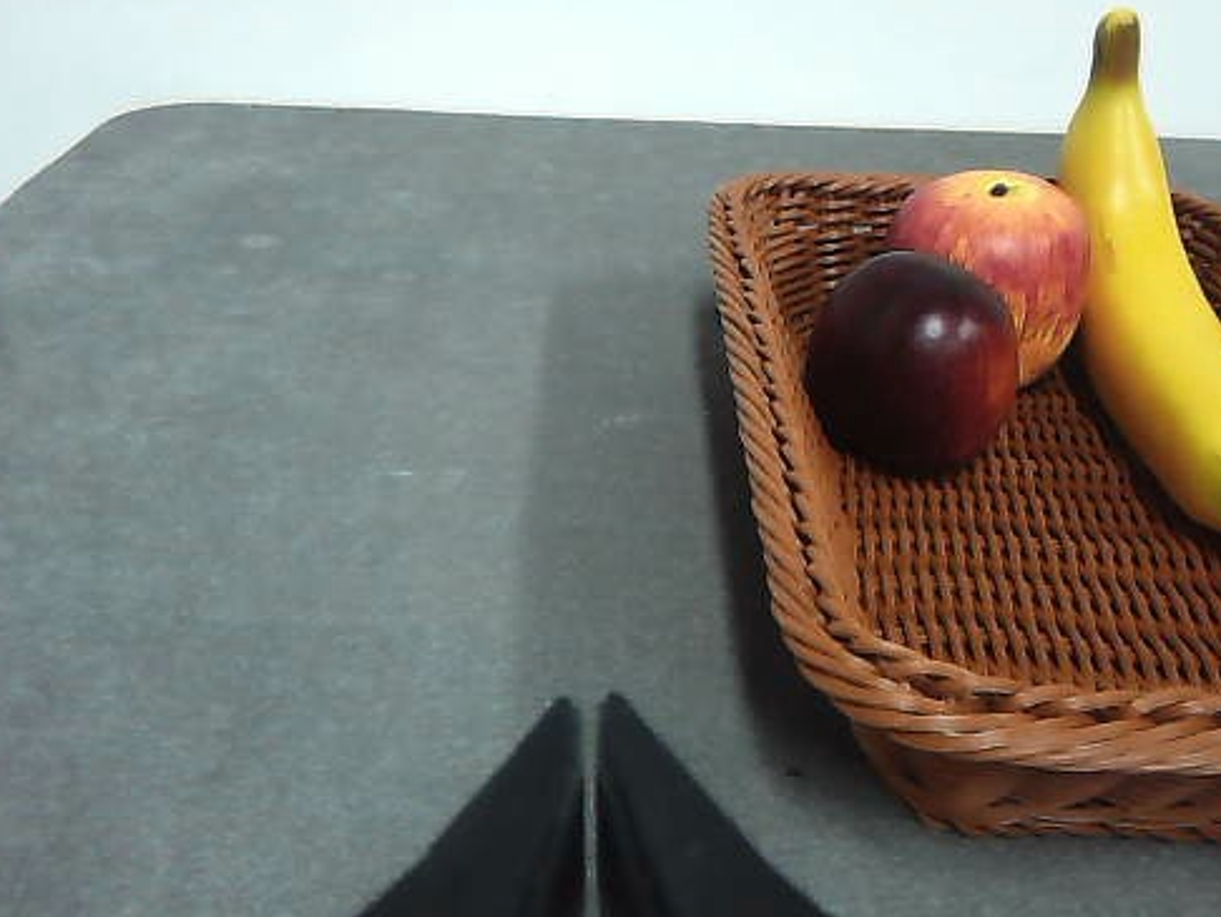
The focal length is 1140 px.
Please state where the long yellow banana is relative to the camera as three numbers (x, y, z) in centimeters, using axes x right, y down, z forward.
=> [17.5, -1.9, 33.8]
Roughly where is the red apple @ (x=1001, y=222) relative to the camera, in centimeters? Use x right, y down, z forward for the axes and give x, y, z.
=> [13.2, -7.5, 36.9]
